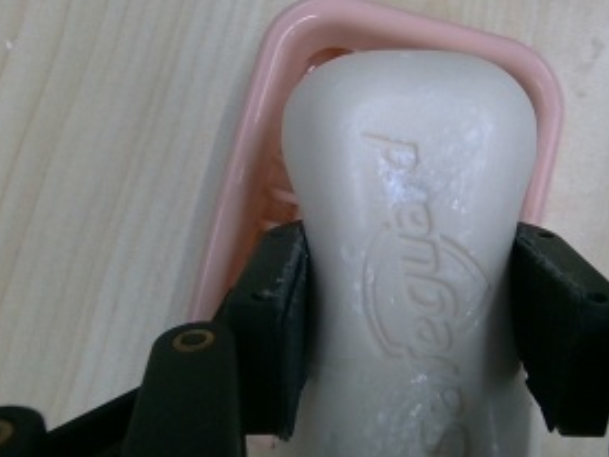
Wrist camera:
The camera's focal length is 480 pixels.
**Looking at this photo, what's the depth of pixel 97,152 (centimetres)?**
I'd estimate 16.6 centimetres.

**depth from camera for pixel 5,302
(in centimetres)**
That's 16.8 centimetres.

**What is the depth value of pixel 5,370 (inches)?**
Roughly 6.6 inches from the viewpoint.

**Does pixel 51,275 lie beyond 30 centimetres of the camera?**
No

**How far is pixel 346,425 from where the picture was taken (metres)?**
Its depth is about 0.076 metres.

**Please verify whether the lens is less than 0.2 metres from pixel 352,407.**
Yes

